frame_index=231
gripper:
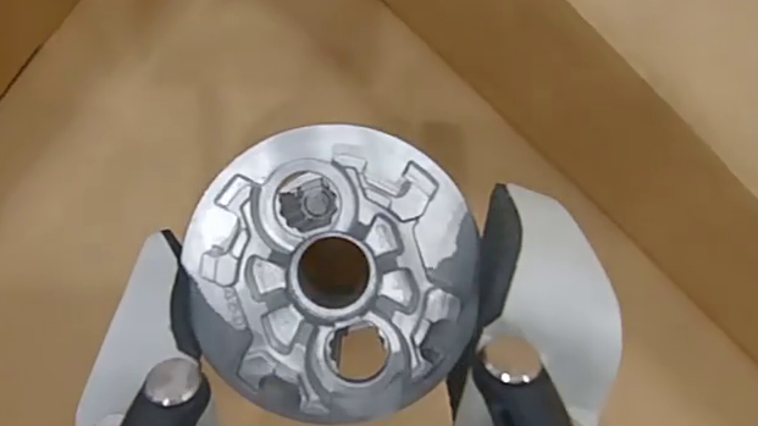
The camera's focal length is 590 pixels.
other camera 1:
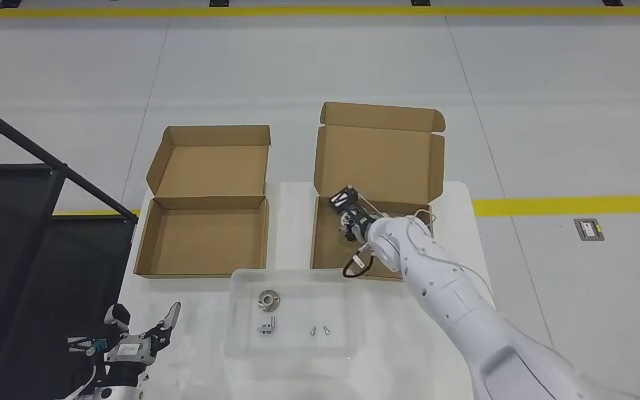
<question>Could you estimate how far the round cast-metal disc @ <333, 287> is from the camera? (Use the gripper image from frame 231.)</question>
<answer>113 mm</answer>
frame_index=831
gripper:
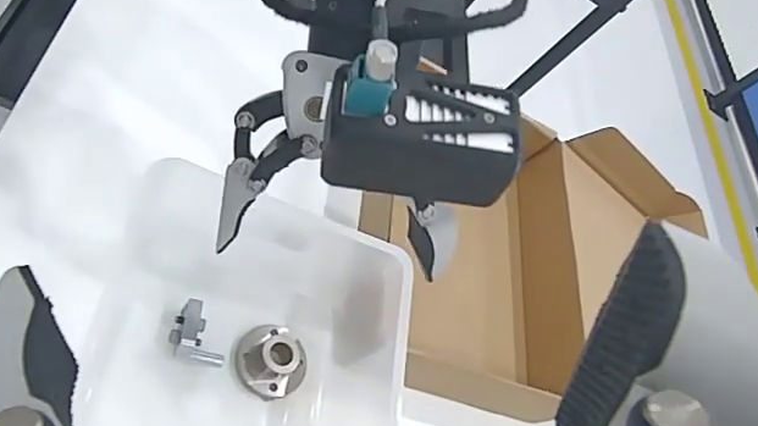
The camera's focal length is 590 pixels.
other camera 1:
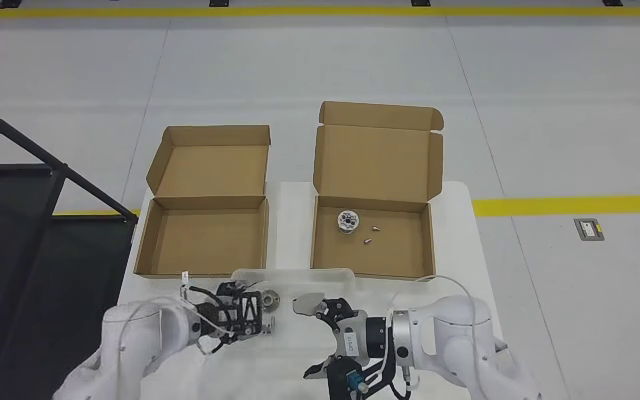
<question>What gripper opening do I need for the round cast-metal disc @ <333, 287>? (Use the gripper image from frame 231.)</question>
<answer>54 mm</answer>
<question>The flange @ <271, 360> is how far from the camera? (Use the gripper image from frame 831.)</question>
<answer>415 mm</answer>
